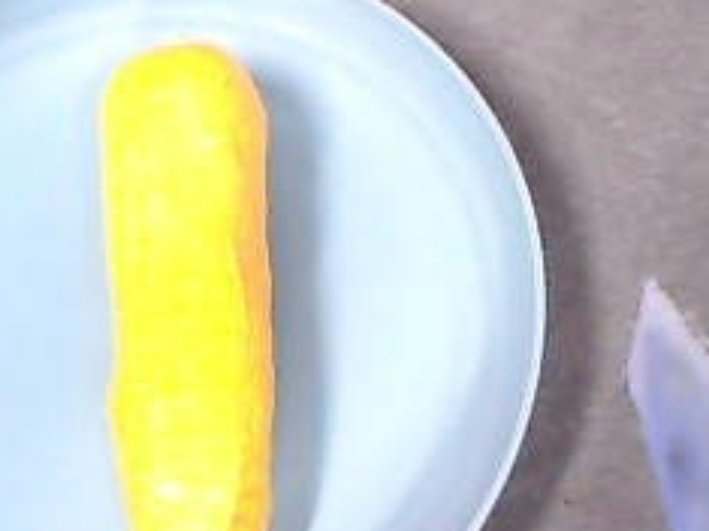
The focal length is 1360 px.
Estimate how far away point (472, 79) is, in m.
0.356
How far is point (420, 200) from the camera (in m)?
0.331
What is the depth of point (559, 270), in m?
0.323
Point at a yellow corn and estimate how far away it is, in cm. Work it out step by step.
Location: (185, 122)
Edge pixels: (116, 328), (270, 325)
Span in pixels = sqrt((270 - 116)^2 + (328 - 325)^2) = 154 px
Real span: about 3.5 cm
Distance from the camera = focal length * real span / span in pixels = 1360 * 3.5 / 154 = 30.9 cm
